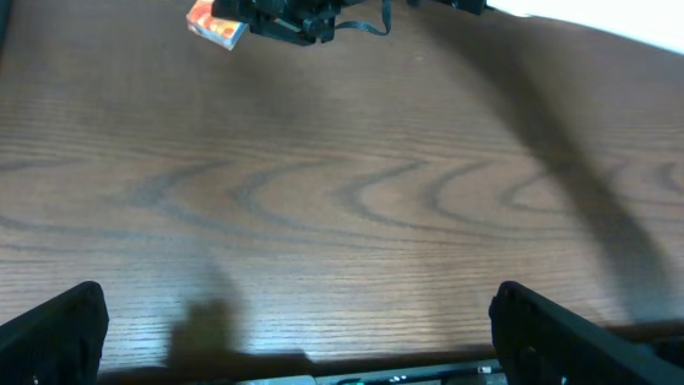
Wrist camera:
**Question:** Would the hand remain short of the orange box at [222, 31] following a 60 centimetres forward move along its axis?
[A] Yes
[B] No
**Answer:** [B]

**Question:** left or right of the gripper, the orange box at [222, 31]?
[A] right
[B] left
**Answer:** [B]

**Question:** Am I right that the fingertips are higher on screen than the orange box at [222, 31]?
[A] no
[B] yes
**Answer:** [A]

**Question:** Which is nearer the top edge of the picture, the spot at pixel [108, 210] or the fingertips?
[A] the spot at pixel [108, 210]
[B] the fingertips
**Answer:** [A]

